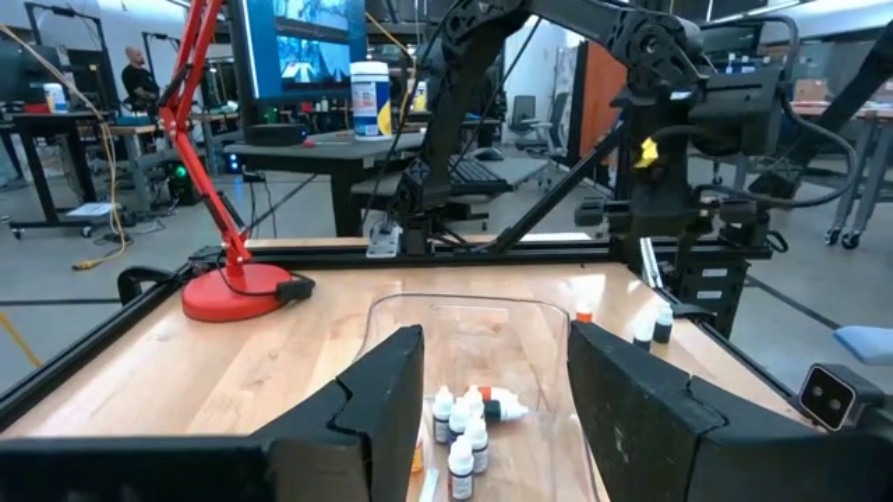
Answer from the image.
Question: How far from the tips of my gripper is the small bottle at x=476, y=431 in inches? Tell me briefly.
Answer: The small bottle at x=476, y=431 is 10.7 inches away.

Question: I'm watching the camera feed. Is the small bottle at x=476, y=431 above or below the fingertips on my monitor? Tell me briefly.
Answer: The small bottle at x=476, y=431 appears below the fingertips in the image.

